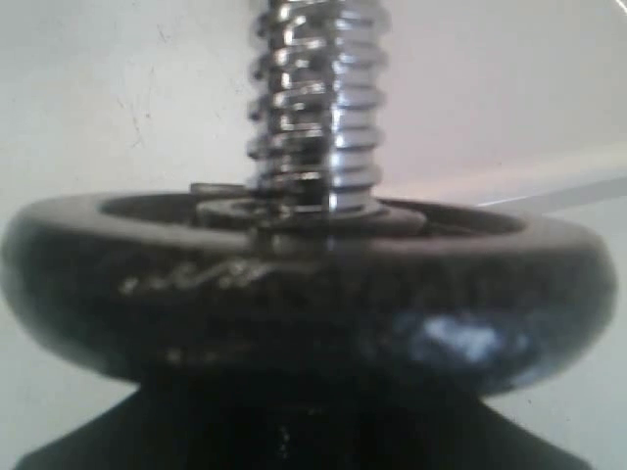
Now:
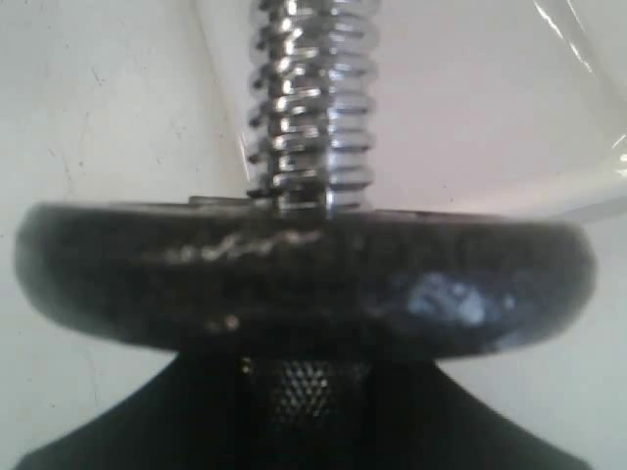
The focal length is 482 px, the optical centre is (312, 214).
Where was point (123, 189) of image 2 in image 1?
[186, 141]
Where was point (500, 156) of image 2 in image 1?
[554, 122]
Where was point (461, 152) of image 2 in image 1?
[515, 117]
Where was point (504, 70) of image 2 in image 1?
[562, 36]
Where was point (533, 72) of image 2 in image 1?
[593, 39]
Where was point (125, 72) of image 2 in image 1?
[188, 29]
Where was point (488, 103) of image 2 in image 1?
[545, 68]
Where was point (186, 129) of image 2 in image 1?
[244, 86]
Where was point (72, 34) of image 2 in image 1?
out of view
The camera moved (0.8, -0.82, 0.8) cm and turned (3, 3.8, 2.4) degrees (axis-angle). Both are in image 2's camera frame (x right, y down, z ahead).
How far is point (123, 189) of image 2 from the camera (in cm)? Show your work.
In image 1: (186, 141)
Lens distortion: small
Corrected for the turn = (186, 141) rotated by (-3, -3.8, -2.4) degrees = (150, 172)
Shift in x = 150 - 123 = 27 px
Pixels from centre = 150 - 312 = -162 px
Depth = (focal length * move right - pixels from centre * move ahead) / shift = (482 * 0.8 - (-162) * 0.8) / 27 = (385.6 - (-129.6)) / 27 = 515.2 / 27 = 19.1 cm
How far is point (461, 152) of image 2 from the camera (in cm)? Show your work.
In image 1: (515, 117)
Lens distortion: small
Corrected for the turn = (515, 117) rotated by (-3, -3.8, -2.4) degrees = (473, 138)
Shift in y = 138 - 152 = -14 px
Pixels from centre = 138 - 214 = -76 px
Depth = (focal length * move down - pixels from centre * move ahead) / shift = (482 * (-0.82) - (-76) * 0.8) / (-14) = (-395.24 - (-60.8)) / (-14) = -334.44 / (-14) = 23.9 cm
